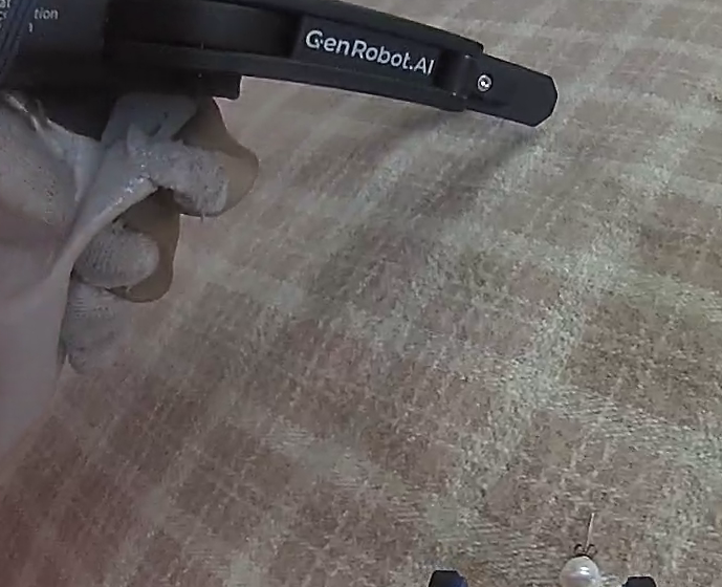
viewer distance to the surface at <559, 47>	25 centimetres
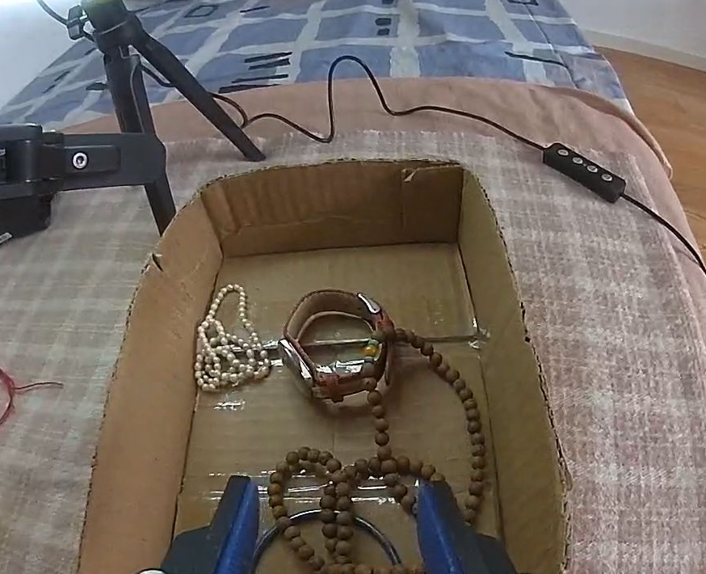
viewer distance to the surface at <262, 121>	45 centimetres
